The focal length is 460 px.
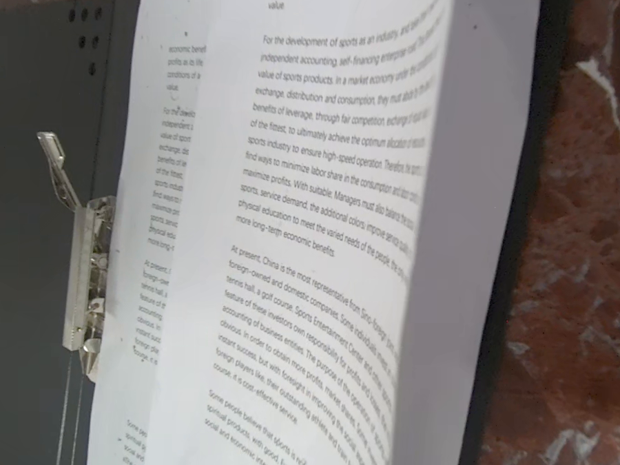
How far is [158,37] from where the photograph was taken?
0.850 feet

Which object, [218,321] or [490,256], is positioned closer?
[490,256]

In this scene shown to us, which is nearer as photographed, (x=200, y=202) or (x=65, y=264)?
(x=200, y=202)

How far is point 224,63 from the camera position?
8.72 inches

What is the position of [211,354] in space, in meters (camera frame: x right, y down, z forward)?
(-0.043, 0.052, 0.218)

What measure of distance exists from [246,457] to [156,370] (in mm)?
69

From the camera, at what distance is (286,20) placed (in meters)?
0.198

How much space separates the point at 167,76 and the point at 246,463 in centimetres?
17.8

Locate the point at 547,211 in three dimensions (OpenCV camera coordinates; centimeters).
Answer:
(7.0, -0.6, 12.9)

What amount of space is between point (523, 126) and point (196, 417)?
184 millimetres

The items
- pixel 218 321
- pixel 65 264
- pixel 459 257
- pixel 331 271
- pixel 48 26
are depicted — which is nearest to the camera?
pixel 459 257

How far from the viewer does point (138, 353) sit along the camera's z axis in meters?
0.256

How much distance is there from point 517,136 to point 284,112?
9.6cm

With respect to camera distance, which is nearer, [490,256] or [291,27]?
[490,256]

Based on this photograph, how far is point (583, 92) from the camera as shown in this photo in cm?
12.5

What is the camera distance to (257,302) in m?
0.200

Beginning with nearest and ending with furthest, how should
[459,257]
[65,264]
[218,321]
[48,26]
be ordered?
[459,257], [218,321], [65,264], [48,26]

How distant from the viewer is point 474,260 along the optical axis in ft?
0.454

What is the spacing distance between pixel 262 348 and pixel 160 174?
10.5 centimetres

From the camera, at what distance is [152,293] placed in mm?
248

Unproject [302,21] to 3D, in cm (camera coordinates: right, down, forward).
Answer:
(-0.2, -7.9, 19.3)

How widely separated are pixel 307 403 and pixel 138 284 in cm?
11.9

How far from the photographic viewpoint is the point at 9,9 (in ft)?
1.295
